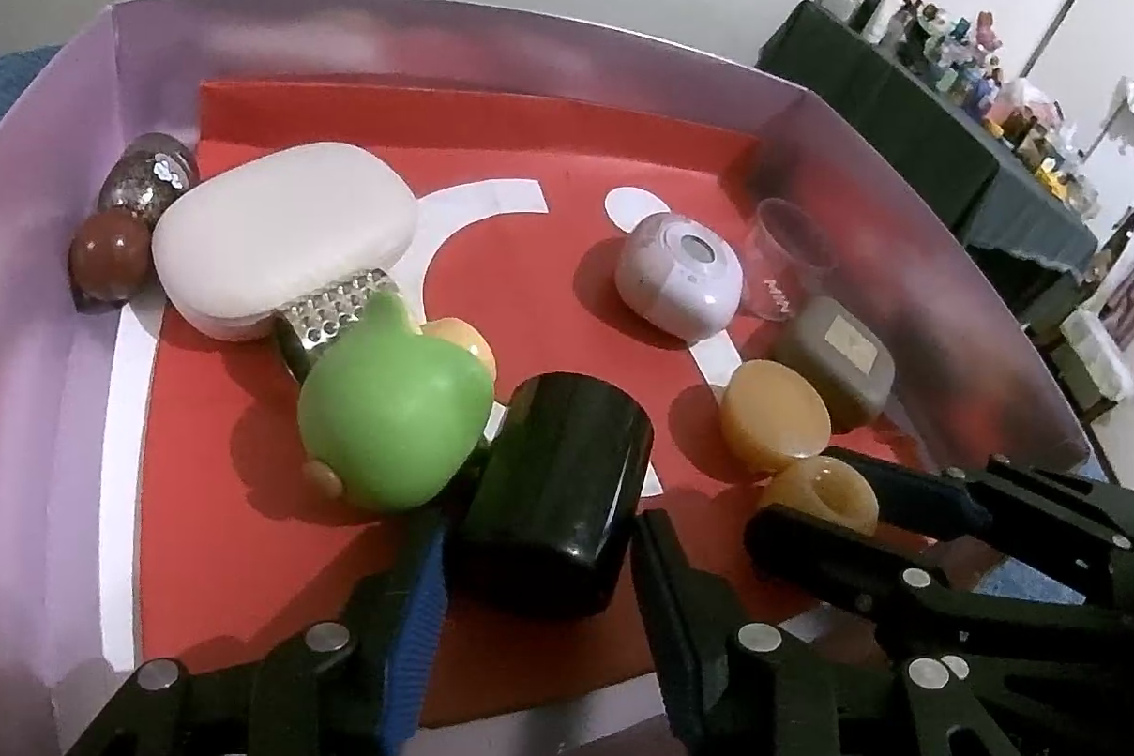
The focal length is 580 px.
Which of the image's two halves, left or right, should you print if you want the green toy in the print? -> left
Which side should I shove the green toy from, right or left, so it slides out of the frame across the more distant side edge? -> left
